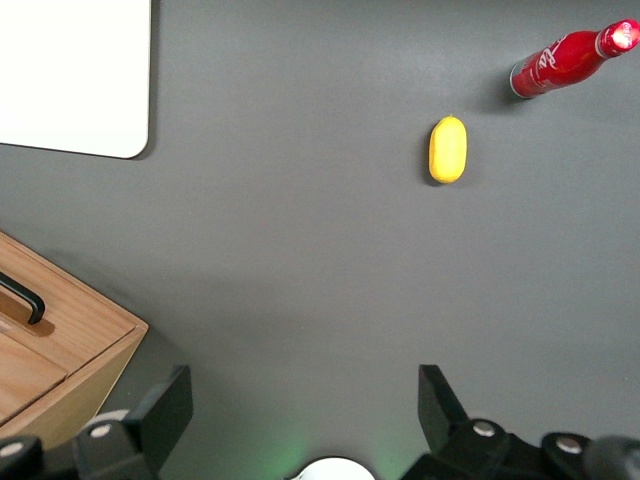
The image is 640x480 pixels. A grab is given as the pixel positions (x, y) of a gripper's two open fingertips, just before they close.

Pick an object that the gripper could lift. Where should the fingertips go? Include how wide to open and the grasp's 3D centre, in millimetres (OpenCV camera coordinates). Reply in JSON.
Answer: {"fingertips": [[420, 150], [468, 150]], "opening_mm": 66, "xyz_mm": [167, -125, 533]}

